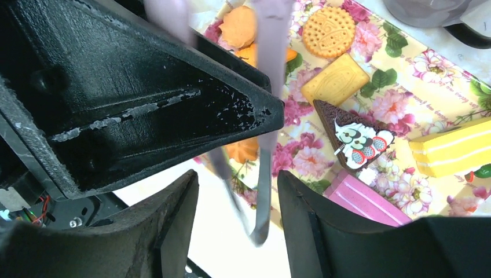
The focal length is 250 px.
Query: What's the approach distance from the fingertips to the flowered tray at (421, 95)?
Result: 99 mm.
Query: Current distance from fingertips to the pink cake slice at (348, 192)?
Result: 119 mm.
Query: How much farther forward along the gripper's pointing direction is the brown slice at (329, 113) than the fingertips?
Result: 71 mm.
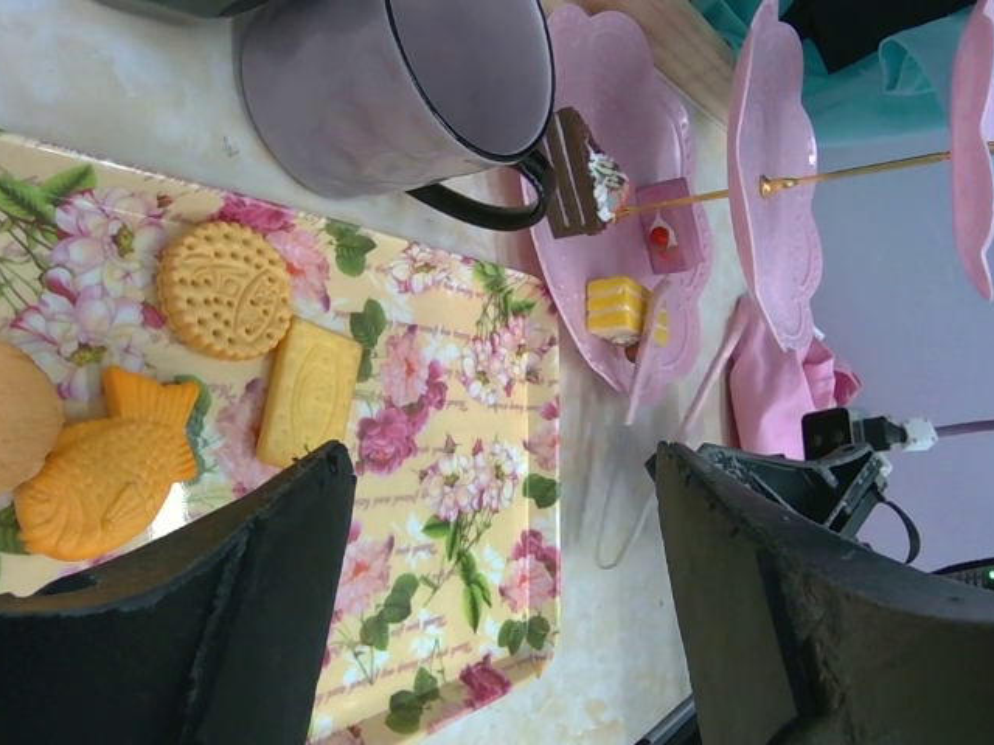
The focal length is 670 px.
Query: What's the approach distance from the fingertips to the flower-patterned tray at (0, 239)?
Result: 68 mm.
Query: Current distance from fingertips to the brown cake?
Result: 258 mm.
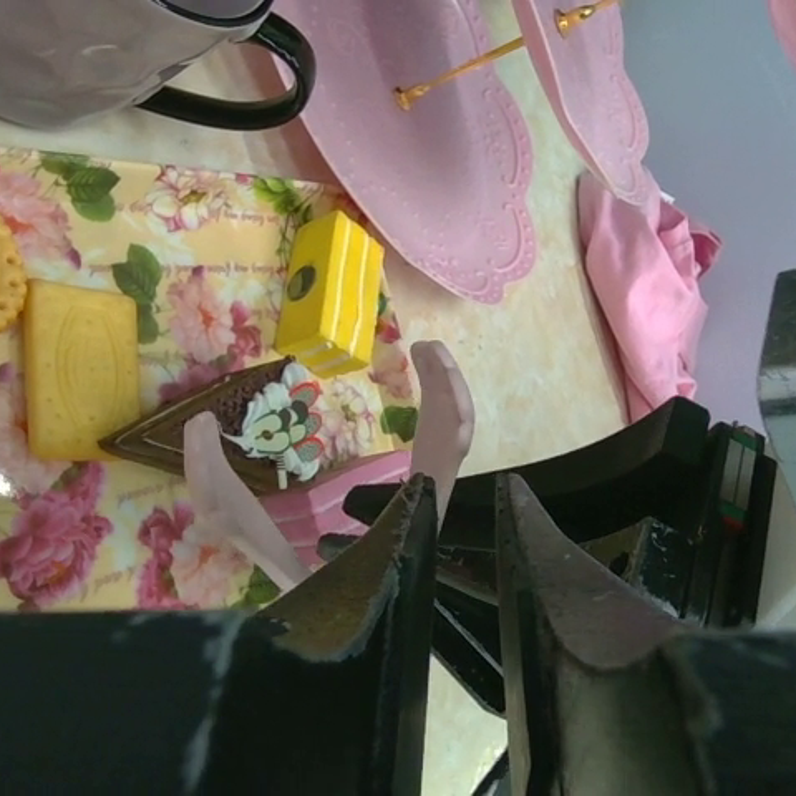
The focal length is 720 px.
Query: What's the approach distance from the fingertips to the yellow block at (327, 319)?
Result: 132 mm.
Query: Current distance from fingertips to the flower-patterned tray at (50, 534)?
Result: 141 mm.
